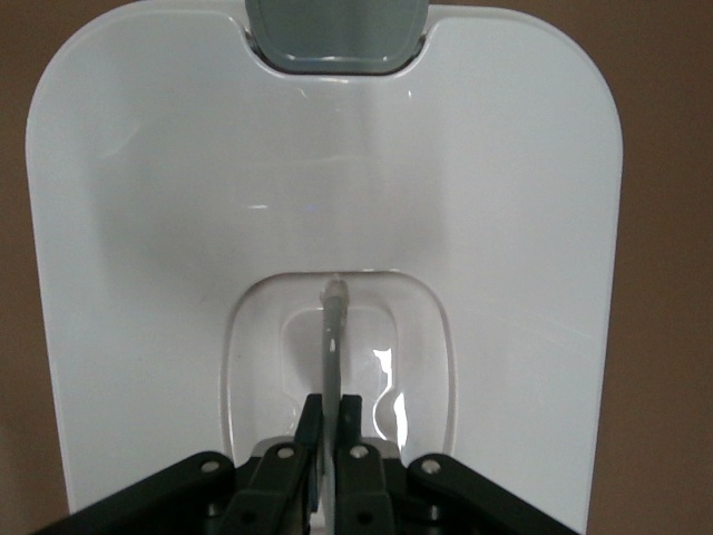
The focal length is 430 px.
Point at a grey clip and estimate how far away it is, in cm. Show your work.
Position in the image: (335, 33)
Edge pixels: (247, 37), (422, 37)
Size in the image = 422 - 247 = 175 px
Real size ≈ 6.2 cm
Depth = focal length · real size / size in the image = 430 · 6.2 / 175 = 15.2 cm
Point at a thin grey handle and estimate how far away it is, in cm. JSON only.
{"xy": [332, 323], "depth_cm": 16.0}
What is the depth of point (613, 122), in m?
0.164
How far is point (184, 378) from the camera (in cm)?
17.0
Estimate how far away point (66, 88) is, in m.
0.147
